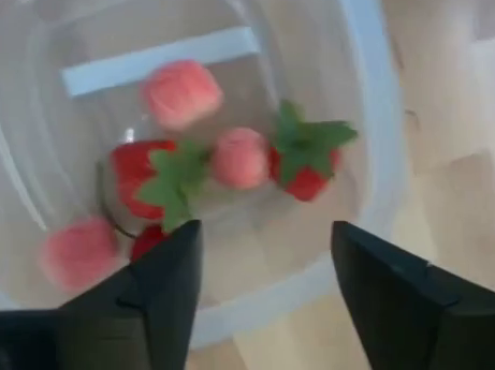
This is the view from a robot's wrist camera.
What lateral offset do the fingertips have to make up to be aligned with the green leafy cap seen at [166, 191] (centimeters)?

3.9 cm to the left.

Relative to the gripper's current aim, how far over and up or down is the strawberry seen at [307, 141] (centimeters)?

1.5 cm to the right, 2.0 cm up.

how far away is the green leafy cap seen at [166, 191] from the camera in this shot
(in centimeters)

Roughly 12.8 cm.

